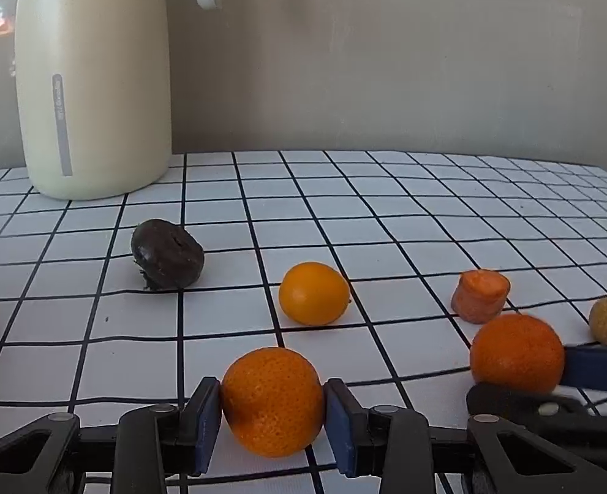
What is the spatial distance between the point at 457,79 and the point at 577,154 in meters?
0.25

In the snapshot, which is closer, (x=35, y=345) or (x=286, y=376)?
(x=286, y=376)

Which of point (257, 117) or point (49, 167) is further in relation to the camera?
point (257, 117)

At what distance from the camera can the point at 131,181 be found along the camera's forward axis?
1.149ft

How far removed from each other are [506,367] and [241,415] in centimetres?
10.6

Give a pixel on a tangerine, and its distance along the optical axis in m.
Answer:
(271, 400), 0.132 m

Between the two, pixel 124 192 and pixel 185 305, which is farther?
pixel 124 192

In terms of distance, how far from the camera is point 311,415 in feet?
0.44

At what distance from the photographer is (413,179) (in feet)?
1.40

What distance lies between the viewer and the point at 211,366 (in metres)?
0.20

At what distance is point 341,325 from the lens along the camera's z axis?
9.02 inches

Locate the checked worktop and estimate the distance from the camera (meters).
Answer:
[395, 236], 0.321 meters

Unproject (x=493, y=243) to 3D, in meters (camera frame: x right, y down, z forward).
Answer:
(0.144, -0.005, 0.326)

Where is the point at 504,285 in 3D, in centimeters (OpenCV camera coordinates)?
(10.8, 1.9, 22.9)

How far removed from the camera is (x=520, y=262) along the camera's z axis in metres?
0.30

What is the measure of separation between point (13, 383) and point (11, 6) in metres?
0.41

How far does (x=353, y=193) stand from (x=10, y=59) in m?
0.38

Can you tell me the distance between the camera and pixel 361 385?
0.19 metres

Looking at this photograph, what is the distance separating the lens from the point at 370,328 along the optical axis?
230 mm
